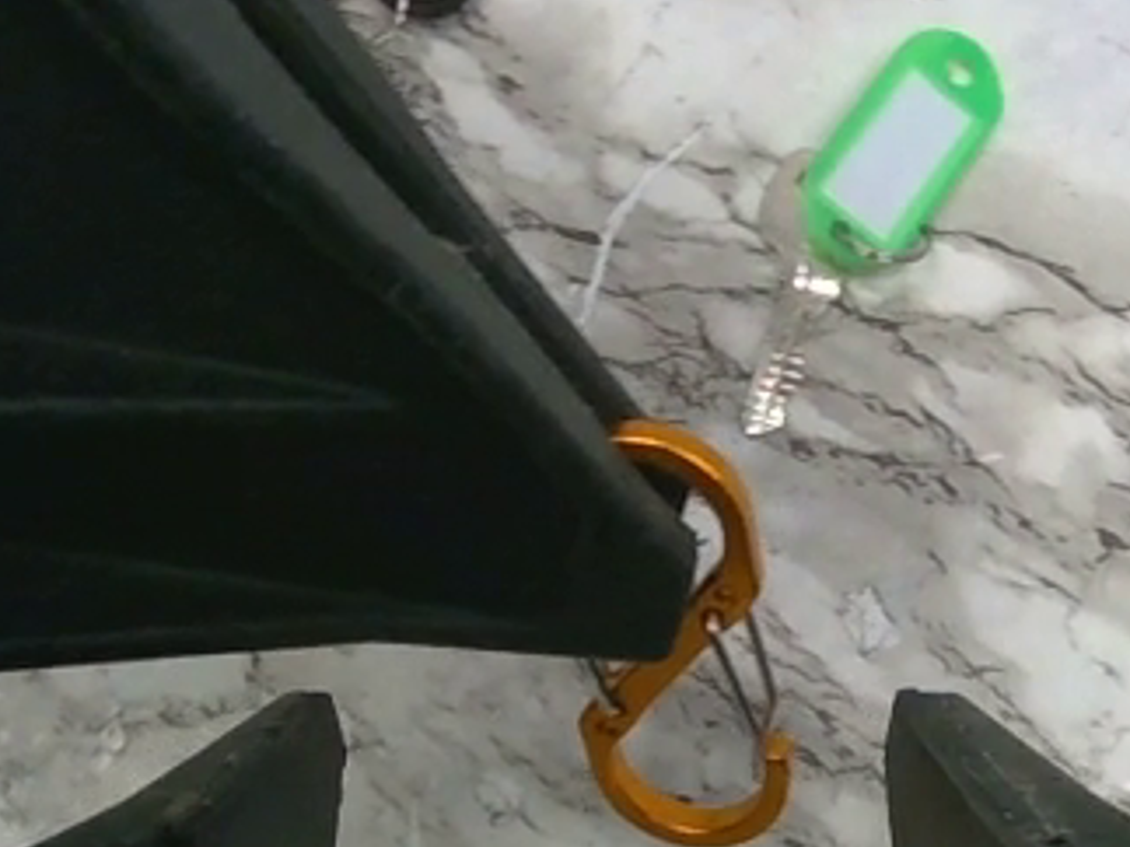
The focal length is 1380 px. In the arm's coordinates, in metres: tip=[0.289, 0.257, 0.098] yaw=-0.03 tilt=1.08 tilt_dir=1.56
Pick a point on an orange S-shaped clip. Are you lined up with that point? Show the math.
Orange S-shaped clip: pixel (725, 596)
Going straight down, the gripper lands at: (613, 720)
Gap right in the picture: about 0.013 m
Gap up in the picture: about 0.010 m
Picture right, in the arm's axes = (cos(yaw), sin(yaw)) = (cos(-0.03), sin(-0.03)) = (1.000, -0.030)
Picture up, in the arm's axes = (-sin(yaw), cos(yaw)) = (0.030, 1.000)
Move = gap right * picture right + gap up * picture up = 0.013 * (1.000, -0.030) + 0.010 * (0.030, 1.000) = (0.013, 0.010) m
Target = tip + move = (0.289, 0.257) + (0.013, 0.010) = (0.302, 0.267) m
Length of the move = sqrt(0.013^2 + 0.010^2) = 0.016 m
Lined up (within 0.02 m)? 0.016 < 0.02, so yes
